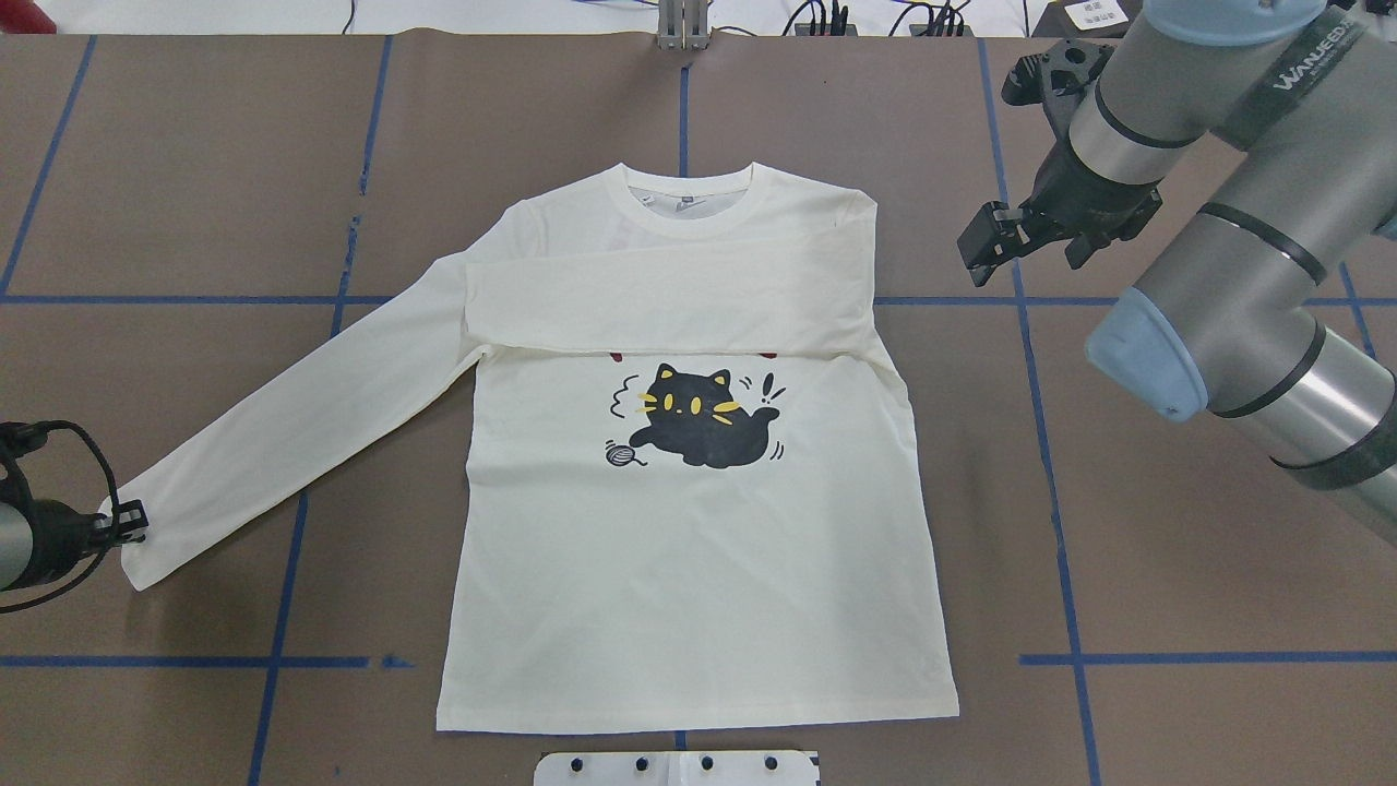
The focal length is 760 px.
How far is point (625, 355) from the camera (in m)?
0.868
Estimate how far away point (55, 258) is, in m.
0.900
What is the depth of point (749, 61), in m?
1.029
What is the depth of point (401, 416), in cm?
83.7
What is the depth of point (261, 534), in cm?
79.5
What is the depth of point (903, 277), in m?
0.911
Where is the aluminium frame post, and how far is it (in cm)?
(682, 25), 99.4 cm
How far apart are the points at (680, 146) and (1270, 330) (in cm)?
71.2
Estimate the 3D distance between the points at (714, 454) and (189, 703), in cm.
56.5
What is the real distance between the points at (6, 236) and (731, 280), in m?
0.870
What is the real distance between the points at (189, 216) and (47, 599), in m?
0.455
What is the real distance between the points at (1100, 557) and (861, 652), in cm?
27.4
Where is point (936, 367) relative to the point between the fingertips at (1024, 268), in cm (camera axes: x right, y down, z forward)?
-2.4, 8.4, 18.0
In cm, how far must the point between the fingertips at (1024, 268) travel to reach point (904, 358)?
20.6
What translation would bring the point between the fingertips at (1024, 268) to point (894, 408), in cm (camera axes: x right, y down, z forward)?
-7.8, 13.1, 15.8
